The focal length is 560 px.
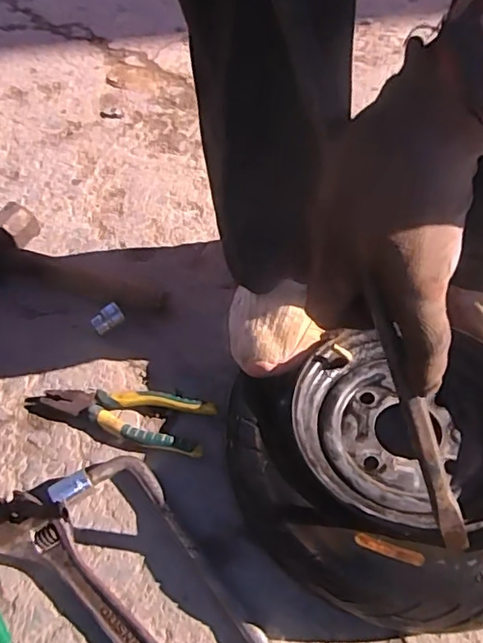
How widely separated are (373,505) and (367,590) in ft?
0.25

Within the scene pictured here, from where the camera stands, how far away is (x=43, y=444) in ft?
1.92

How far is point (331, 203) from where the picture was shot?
27.1cm

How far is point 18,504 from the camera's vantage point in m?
0.52

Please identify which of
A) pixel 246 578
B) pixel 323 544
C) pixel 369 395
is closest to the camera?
pixel 323 544

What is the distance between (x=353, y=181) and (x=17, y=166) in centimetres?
76.7

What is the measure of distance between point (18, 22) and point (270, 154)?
964mm

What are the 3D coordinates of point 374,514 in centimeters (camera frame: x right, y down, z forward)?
(11.1, 16.1, 45.1)

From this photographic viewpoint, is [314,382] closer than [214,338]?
Yes

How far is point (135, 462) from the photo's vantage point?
0.54 meters

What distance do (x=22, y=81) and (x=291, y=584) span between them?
975mm

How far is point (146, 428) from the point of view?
589 mm

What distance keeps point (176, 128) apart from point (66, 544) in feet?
2.19

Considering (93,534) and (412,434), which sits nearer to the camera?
(412,434)

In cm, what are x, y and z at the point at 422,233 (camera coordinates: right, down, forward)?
(8.3, -4.0, 26.2)

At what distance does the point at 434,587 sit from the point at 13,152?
863mm

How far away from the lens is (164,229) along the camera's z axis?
30.63 inches

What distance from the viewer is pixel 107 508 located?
1.746 ft

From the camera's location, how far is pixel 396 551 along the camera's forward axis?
1.341 ft

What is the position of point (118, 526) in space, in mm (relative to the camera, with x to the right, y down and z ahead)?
(-119, 199, 520)

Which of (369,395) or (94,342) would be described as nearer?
(369,395)

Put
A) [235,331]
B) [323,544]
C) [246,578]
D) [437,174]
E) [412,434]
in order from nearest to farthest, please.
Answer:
[437,174] < [412,434] < [323,544] < [246,578] < [235,331]

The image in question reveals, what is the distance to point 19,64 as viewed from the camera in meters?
1.07
